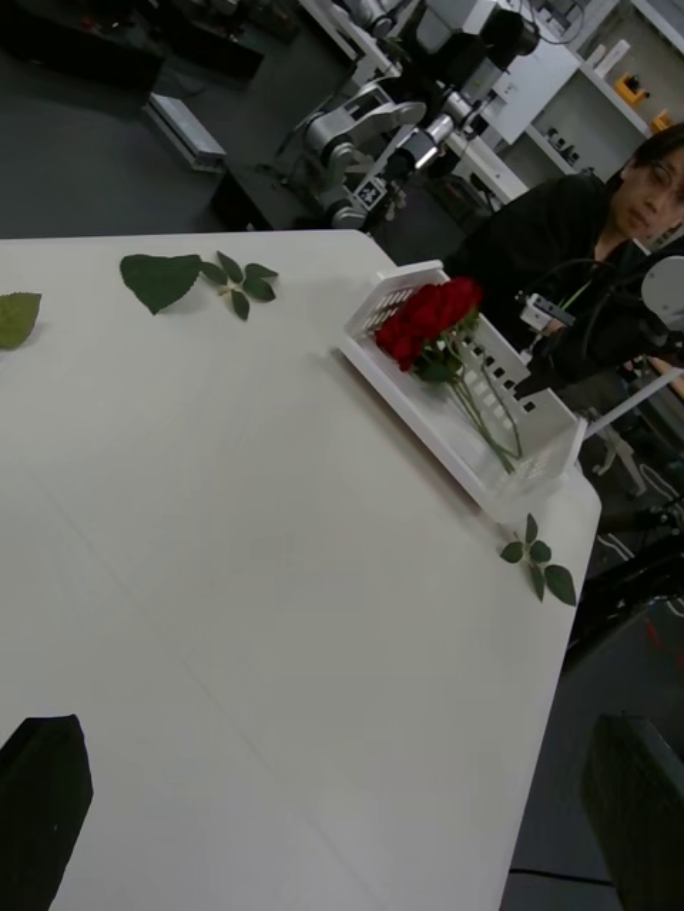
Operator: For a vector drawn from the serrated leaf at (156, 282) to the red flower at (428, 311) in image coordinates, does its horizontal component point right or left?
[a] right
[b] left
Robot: a
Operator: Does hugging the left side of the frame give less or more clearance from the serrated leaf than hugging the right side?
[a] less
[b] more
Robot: a
